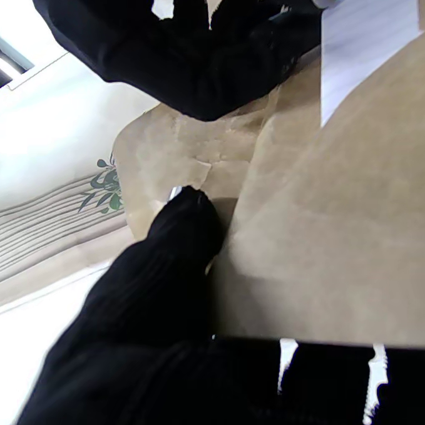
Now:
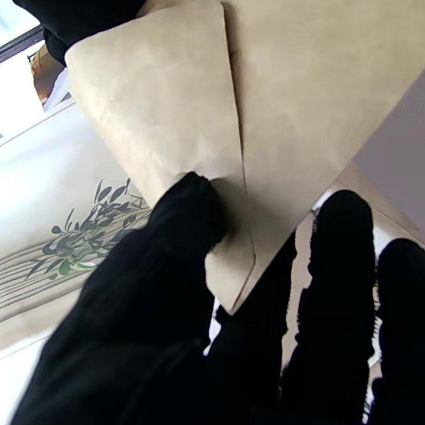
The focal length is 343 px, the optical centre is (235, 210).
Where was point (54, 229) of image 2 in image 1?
[100, 162]
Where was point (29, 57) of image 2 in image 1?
out of view
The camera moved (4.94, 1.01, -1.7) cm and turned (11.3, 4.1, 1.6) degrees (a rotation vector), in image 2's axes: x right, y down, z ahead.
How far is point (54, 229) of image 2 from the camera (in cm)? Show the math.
In image 1: (100, 162)
Lens distortion: small
Without the rotation = (100, 162) rotated by (-11.3, -4.1, -1.6) degrees = (71, 234)
Disparity in x = 71 − 54 = 17 px
Pixels from centre = 71 − 235 = -164 px
Depth = (focal length × move right − pixels from centre × move ahead) / disparity = (343 × 4.94 − (-164) × (-1.7)) / 17 = (1694.42 − 278.8) / 17 = 1415.62 / 17 = 83.3 cm
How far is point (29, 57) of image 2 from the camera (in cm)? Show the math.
In image 1: out of view, so can't triangulate
Depth by eye ≈ 290.2 cm
